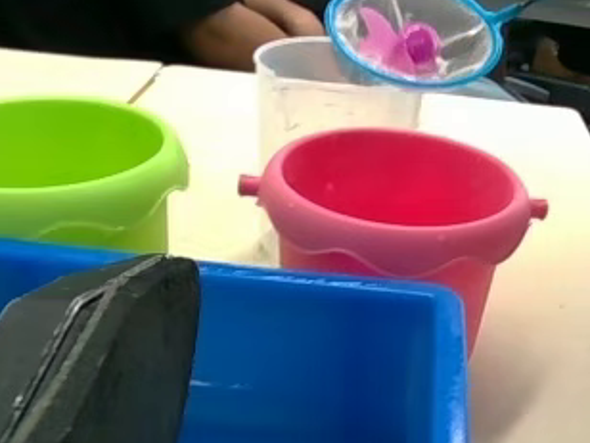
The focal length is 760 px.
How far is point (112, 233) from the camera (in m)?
0.289
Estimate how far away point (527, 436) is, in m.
0.327
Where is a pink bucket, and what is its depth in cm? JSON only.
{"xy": [370, 202], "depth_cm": 35.8}
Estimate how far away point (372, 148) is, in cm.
34.6
